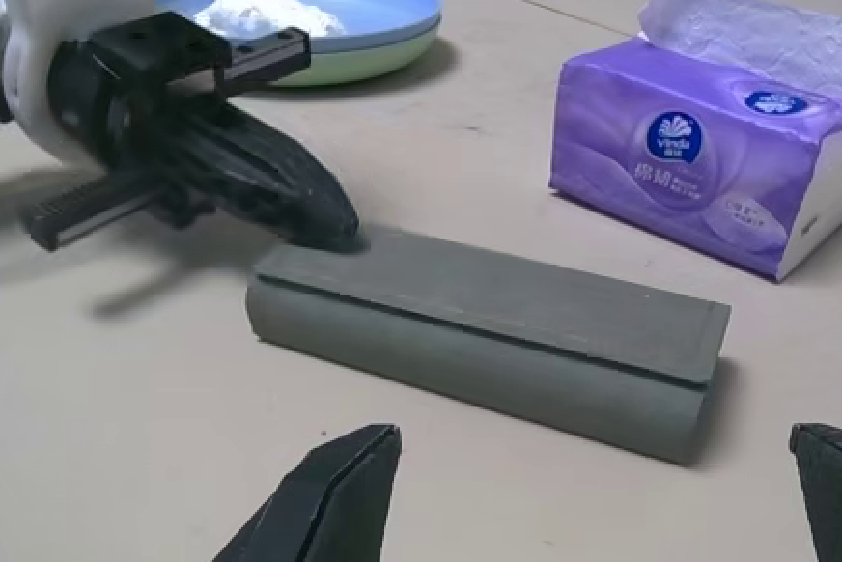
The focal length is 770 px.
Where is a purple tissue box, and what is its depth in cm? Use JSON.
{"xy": [727, 145], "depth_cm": 29.8}
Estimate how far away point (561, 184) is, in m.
0.359
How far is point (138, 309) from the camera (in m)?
0.272
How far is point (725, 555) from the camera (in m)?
0.203
